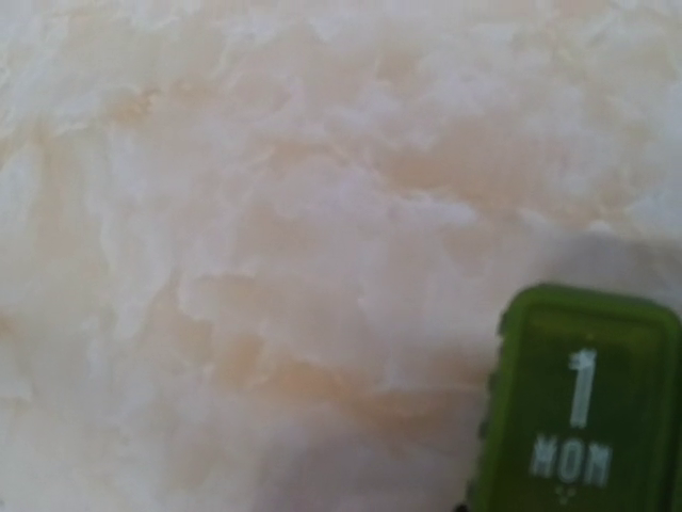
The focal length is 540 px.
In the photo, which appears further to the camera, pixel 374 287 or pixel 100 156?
pixel 100 156

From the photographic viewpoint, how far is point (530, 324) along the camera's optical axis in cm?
8.0

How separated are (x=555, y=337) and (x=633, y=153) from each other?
0.183ft

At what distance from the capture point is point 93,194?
142 millimetres

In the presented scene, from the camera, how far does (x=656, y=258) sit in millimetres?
101

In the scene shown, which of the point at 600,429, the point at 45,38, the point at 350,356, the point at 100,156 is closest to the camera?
the point at 600,429

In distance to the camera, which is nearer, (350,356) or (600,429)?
(600,429)

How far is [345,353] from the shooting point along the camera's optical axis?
4.41 inches

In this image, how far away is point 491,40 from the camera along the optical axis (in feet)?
0.412

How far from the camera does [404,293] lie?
0.113 m

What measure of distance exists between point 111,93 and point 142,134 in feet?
0.072

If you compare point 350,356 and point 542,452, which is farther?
point 350,356

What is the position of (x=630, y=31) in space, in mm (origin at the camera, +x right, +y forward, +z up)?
(72, 117, 55)

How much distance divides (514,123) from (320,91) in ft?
0.158

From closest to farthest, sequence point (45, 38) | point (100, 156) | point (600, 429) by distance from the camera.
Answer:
point (600, 429), point (100, 156), point (45, 38)

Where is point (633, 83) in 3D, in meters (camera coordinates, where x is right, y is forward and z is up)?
(0.069, 0.113, 0.040)

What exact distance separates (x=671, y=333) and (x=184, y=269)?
103 millimetres

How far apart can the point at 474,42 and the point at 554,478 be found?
100 millimetres

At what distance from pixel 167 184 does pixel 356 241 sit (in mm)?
53

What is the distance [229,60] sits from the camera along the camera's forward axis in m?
0.144

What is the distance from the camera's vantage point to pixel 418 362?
108 millimetres

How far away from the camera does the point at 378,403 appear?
107mm

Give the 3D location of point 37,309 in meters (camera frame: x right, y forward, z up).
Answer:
(-0.081, 0.136, -0.014)
